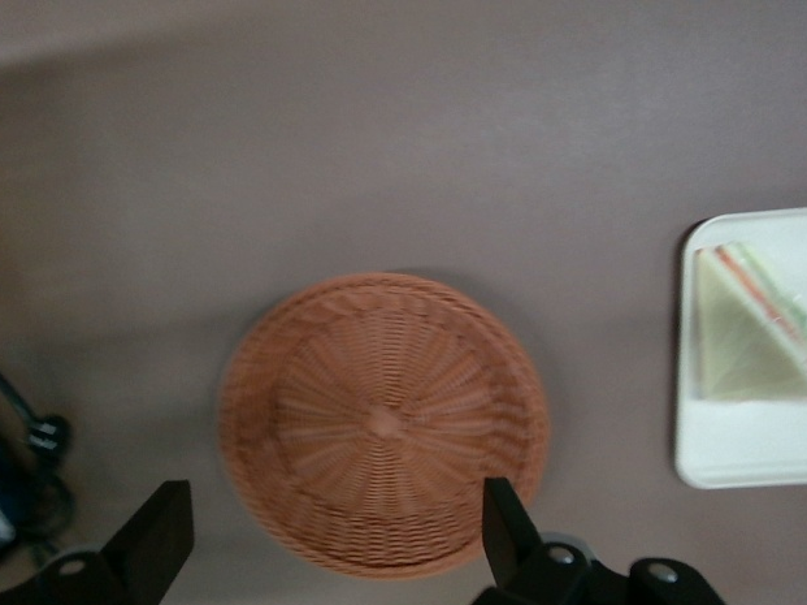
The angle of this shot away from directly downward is 10°.
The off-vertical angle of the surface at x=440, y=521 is 54°.
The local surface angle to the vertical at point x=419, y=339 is 89°.
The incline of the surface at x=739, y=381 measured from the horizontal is 1°.
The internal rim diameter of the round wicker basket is 11 inches.
